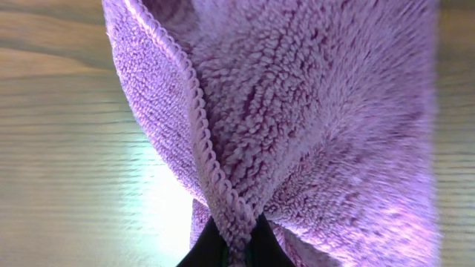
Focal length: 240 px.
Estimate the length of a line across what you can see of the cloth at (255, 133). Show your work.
Actual size ≈ 14.0 cm
Edges: (146, 133), (430, 133)
Apparent size = 430 - 146 = 284 px
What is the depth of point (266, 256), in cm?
5.7
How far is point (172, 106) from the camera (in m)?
0.116
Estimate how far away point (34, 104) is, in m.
0.128
